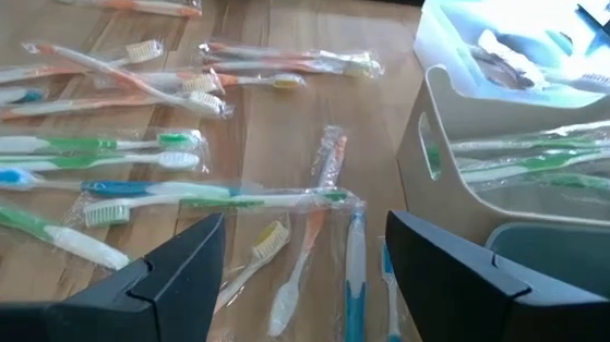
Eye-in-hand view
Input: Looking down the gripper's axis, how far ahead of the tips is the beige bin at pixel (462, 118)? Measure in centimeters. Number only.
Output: 19.9
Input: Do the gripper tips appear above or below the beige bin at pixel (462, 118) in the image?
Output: below
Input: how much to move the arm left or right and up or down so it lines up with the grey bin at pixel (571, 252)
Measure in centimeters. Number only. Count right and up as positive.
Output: +15.7, -6.2
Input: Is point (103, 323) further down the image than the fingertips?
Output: yes
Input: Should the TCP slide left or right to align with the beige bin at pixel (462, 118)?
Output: right
